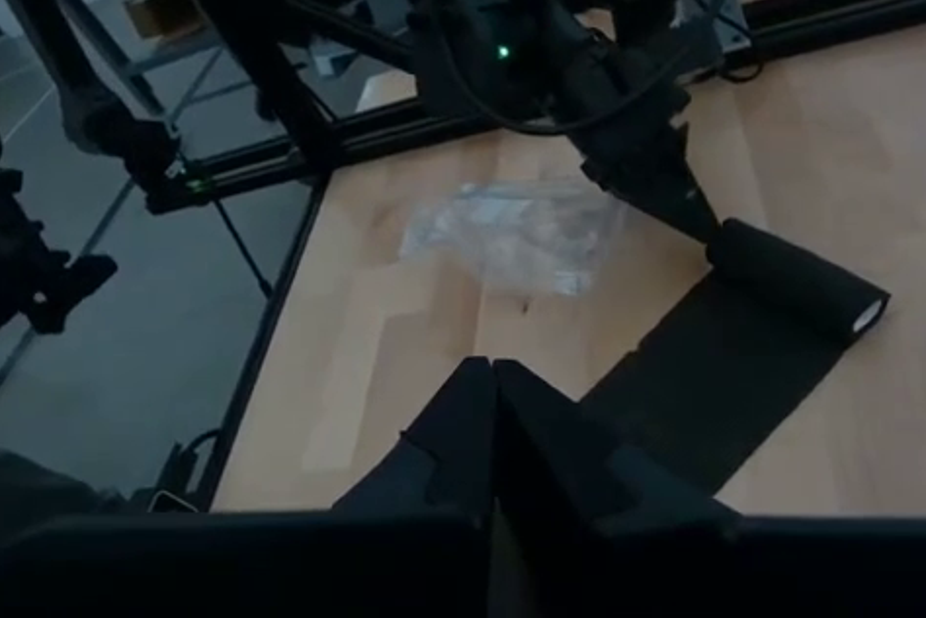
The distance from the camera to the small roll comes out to 16 inches.
